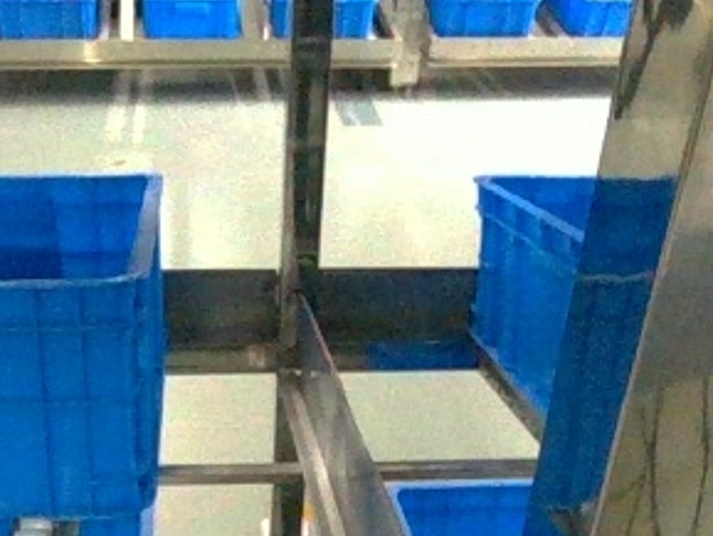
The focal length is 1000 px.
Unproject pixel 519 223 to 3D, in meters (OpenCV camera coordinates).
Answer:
(0.143, -0.039, 0.920)

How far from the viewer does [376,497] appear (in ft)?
2.073

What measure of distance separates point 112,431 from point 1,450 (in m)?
0.070

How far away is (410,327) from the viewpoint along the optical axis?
1.038 m

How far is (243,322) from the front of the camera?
3.336 ft

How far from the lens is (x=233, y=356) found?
1005 mm

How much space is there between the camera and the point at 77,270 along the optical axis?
98.4 cm

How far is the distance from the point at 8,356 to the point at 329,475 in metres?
0.268

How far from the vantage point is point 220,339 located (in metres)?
1.013

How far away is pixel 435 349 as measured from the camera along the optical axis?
1.032m

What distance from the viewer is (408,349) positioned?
1.029 m

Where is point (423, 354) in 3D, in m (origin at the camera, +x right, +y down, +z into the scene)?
(0.066, 0.090, 1.037)

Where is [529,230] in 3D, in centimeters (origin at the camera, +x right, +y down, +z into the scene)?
(14.8, -3.1, 90.0)

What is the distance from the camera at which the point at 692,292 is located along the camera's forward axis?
20.8cm
